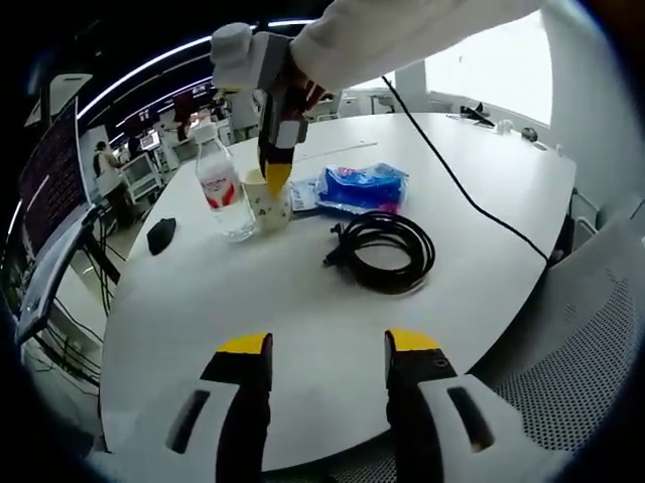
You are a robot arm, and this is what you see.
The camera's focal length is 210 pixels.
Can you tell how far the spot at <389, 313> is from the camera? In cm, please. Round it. It's about 19 cm away.
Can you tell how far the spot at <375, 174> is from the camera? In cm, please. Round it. It's about 40 cm away.
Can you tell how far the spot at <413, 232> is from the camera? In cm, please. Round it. It's about 27 cm away.
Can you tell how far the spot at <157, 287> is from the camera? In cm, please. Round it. It's about 24 cm away.
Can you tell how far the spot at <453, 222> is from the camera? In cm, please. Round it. It's about 28 cm away.
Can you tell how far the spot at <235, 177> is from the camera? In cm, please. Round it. It's about 25 cm away.
